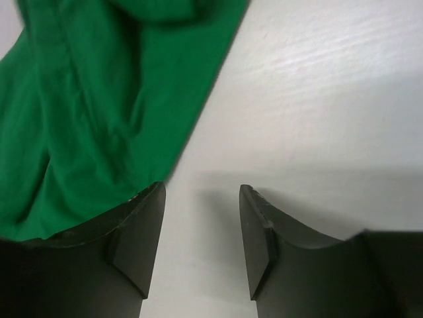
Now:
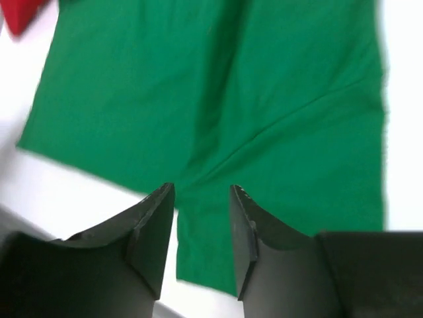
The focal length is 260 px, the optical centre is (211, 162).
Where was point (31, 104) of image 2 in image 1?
out of view
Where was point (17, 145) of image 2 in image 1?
out of view
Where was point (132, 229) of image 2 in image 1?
on the gripper
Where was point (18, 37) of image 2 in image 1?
out of view
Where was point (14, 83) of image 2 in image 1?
out of view
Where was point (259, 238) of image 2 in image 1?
on the gripper
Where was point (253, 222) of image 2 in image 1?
on the gripper
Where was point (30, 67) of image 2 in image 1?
out of view
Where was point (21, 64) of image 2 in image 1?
out of view
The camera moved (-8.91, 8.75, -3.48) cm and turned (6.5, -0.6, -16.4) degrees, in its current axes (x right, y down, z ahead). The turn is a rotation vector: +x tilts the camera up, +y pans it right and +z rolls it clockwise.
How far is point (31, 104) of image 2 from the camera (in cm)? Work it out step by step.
In image 1: out of view, so can't triangulate
Depth by eye ≈ 46.0 cm
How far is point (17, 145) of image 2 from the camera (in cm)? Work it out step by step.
In image 1: out of view, so can't triangulate
Depth by eye ≈ 46.7 cm
